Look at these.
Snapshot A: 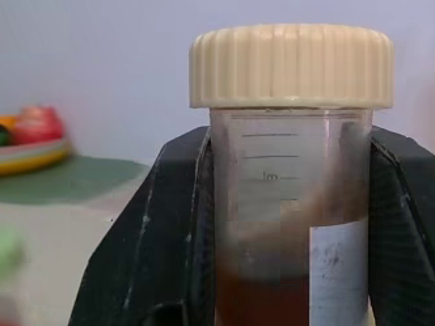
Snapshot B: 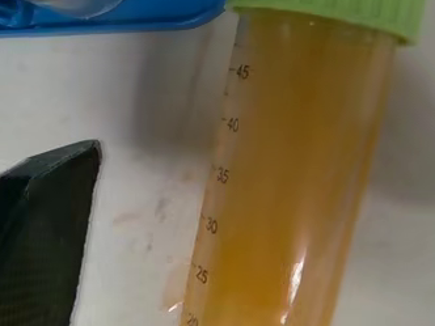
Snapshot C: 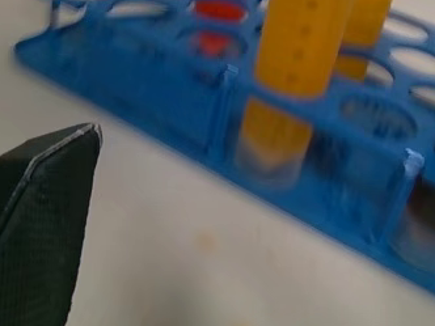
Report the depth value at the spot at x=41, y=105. 22.5cm
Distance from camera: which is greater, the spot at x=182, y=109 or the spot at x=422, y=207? the spot at x=182, y=109
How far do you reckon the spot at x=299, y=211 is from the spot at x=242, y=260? 3.0cm
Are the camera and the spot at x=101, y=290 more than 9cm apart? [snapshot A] nope
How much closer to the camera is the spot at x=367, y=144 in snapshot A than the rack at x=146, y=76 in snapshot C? 11.9cm
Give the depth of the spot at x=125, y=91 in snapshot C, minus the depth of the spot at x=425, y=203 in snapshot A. 14.3cm
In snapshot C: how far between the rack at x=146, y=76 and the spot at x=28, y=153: 13.3cm
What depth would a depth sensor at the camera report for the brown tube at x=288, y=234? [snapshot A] 8.2cm
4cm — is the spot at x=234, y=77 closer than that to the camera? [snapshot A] nope
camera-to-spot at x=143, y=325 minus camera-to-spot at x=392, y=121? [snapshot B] 2.6cm
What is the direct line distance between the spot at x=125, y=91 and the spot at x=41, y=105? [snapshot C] 4.0cm
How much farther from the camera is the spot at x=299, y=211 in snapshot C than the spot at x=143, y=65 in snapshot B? 7.7cm
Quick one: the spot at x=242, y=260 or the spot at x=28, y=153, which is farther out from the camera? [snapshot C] the spot at x=242, y=260
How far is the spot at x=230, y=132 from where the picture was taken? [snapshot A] 8.5cm
